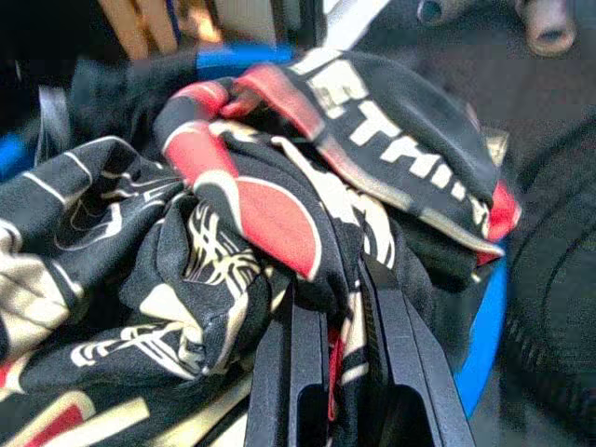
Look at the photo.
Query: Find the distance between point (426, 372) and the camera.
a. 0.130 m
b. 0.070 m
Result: b
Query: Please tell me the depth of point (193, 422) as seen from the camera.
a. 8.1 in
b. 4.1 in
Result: b
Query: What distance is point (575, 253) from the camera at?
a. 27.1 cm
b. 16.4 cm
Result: a
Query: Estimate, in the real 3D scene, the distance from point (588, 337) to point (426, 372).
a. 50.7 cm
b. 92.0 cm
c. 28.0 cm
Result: c
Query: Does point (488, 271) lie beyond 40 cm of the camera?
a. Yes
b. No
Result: b
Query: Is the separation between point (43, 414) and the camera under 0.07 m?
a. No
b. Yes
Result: a
